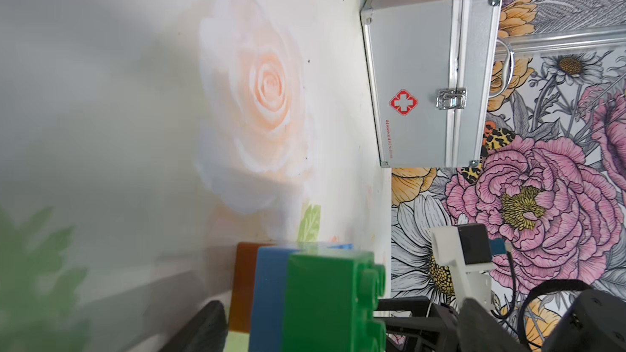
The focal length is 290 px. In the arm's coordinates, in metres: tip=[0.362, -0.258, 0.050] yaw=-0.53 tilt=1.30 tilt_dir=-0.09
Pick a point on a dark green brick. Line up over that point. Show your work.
Dark green brick: pixel (325, 323)
Where the gripper would land: (235, 297)
Error right in the image ≈ -0.026 m (measured parallel to the ground, though from here the point appears right of the landing spot)
Error up in the image ≈ 0.014 m (measured parallel to the ground, though from here the point appears below the landing spot)
Image right, in the arm's axes = (cos(yaw), sin(yaw)) = (cos(-0.53), sin(-0.53)) = (0.863, -0.506)
Image up, in the arm's axes = (-sin(yaw), cos(yaw)) = (0.506, 0.863)
Move = error right * image right + error up * image up = -0.026 * (0.863, -0.506) + 0.014 * (0.506, 0.863) = (-0.015, 0.025) m
Goal = tip + move = (0.362, -0.258) + (-0.015, 0.025) = (0.347, -0.233) m
Length of the move = sqrt((-0.015)^2 + 0.025^2) = 0.029 m
Lined up before moving (within 0.02 m)? 0.029 >= 0.02, so no
